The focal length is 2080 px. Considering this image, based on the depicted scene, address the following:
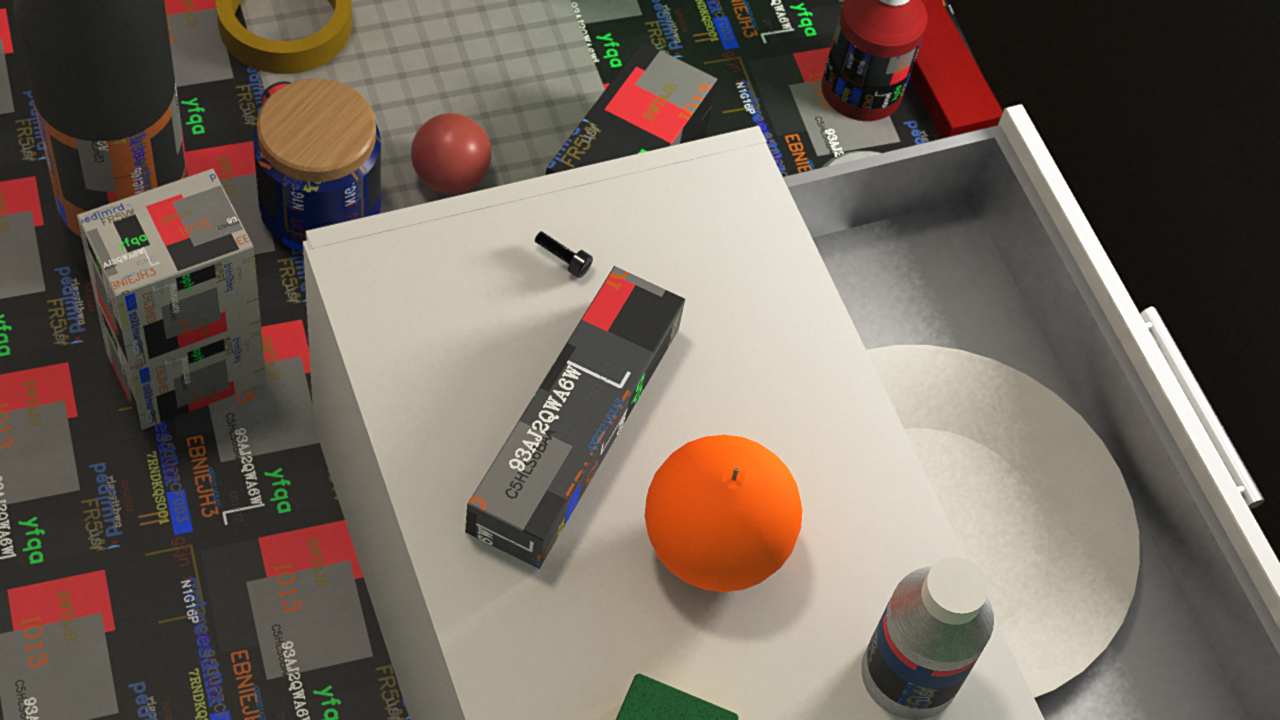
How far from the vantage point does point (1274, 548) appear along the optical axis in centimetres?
156.8

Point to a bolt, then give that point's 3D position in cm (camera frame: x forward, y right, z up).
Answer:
[565, 254], at (119.8, -4.3, 6.1)

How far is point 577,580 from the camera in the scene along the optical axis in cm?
110.2

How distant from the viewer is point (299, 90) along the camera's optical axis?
1.395m

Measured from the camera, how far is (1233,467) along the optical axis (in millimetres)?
1243

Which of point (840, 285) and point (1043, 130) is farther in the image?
point (1043, 130)

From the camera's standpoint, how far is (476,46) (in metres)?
1.556

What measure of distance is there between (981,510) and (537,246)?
1.023 ft

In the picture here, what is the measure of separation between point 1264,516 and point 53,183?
912mm

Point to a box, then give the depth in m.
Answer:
(176, 296), 1.255 m

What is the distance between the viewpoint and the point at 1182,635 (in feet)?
4.039

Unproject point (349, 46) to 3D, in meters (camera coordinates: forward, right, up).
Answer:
(1.543, -0.215, 0.232)

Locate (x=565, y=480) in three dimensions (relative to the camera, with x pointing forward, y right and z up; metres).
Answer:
(1.094, -0.039, -0.063)

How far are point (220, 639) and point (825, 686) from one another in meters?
0.411

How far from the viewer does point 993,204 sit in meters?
1.354

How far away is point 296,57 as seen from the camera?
151.0cm

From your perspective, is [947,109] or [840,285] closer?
[840,285]

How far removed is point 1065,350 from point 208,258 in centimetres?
53.2

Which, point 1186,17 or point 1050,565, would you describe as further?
point 1186,17
